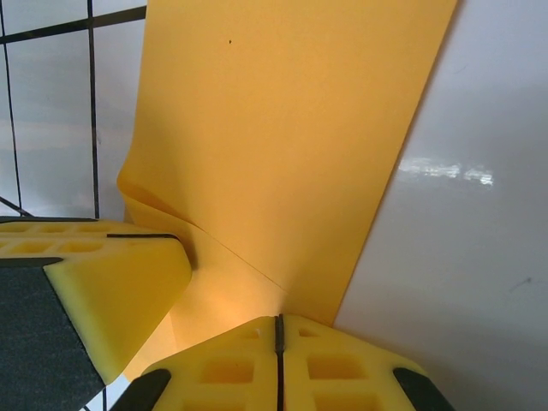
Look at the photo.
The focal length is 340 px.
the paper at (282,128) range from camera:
8.5 cm
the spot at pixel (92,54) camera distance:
13.5 cm
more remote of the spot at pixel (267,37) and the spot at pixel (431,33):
the spot at pixel (267,37)
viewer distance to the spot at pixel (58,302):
8.0 cm
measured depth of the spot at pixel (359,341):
7.4 cm
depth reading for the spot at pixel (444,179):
6.5 cm
